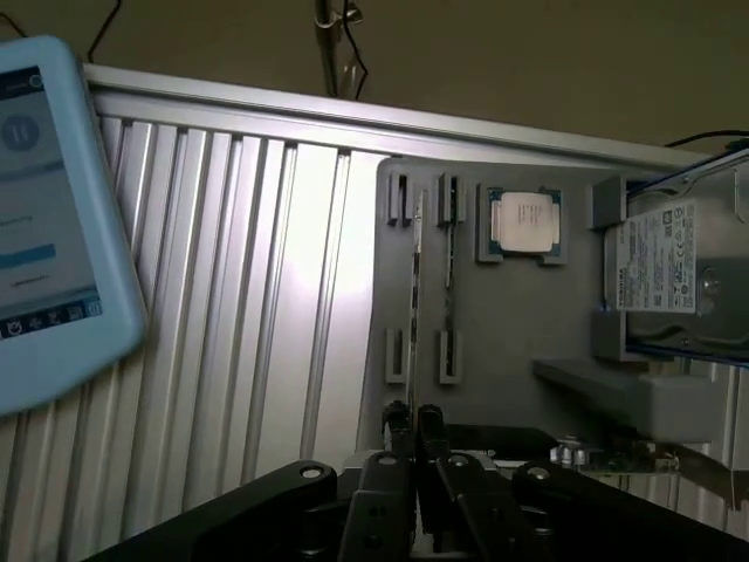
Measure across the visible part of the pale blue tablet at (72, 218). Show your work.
Real size ≈ 21.0 cm
Edge pixels: (72, 53), (72, 388)
Apparent size = 388 − 53 = 335 px
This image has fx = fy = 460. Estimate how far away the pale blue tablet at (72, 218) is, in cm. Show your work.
Depth = focal length × real size ÷ apparent size = 460 × 21.0 ÷ 335 = 28.8 cm
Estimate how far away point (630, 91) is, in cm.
124.7
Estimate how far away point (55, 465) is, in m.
0.315
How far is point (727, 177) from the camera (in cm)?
22.3
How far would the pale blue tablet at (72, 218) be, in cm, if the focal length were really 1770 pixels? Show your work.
Depth = focal length × real size ÷ apparent size = 1770 × 21.0 ÷ 335 = 111.0 cm
